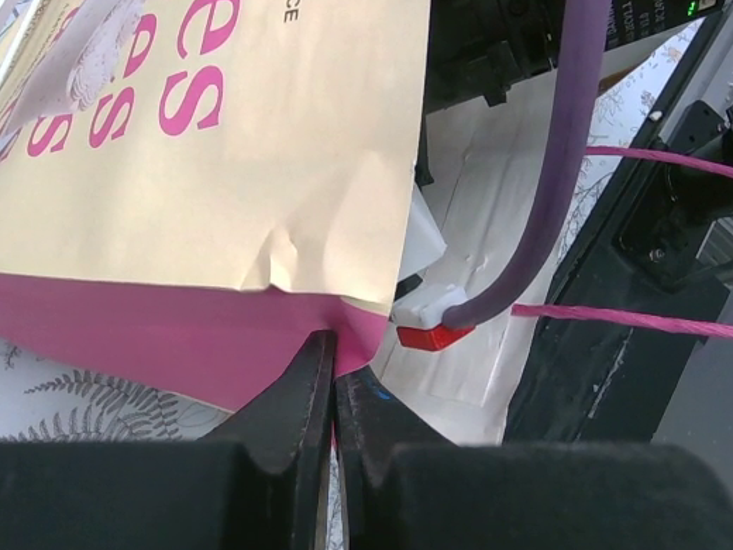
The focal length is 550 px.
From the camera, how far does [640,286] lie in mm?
466

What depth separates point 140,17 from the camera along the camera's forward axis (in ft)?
0.563

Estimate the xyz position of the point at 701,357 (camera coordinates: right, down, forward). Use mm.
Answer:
(279, 69, 470)

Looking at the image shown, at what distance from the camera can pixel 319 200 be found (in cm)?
11.5

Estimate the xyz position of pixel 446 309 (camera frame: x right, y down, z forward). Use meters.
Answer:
(0.023, 0.010, 0.159)

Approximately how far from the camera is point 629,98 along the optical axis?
52.2 cm

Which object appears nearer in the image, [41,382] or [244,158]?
[244,158]

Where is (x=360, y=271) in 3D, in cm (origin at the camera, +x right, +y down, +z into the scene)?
(-0.1, -0.1, 10.8)

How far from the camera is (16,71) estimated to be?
242 millimetres

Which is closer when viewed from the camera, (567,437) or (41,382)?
(41,382)

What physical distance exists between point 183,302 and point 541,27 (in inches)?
5.27

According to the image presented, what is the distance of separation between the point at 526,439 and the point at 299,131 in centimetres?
33.8

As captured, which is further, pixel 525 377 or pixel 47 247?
pixel 525 377

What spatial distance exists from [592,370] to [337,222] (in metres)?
0.376

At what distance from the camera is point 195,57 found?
0.481 feet

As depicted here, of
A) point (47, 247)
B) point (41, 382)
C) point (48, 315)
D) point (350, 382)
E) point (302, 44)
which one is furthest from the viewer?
point (41, 382)

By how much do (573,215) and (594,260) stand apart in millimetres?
41

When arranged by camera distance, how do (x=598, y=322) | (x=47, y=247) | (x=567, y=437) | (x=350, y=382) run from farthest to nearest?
(x=598, y=322)
(x=567, y=437)
(x=47, y=247)
(x=350, y=382)

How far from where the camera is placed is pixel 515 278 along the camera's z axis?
0.428 ft

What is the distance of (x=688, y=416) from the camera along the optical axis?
0.449 m

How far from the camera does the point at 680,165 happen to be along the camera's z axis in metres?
0.477

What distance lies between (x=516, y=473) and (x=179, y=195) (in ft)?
0.394

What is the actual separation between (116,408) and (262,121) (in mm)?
250
